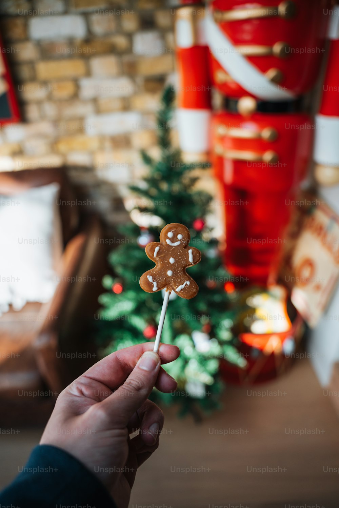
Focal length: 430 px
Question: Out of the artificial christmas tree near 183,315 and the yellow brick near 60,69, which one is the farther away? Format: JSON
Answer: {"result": "yellow brick"}

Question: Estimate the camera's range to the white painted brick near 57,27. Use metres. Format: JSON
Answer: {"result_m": 1.637}

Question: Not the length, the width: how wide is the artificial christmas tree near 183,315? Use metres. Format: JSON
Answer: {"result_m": 0.438}

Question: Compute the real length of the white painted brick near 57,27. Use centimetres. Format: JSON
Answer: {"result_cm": 22.0}

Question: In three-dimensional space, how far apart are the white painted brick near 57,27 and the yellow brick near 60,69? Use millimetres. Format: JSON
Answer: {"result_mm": 149}

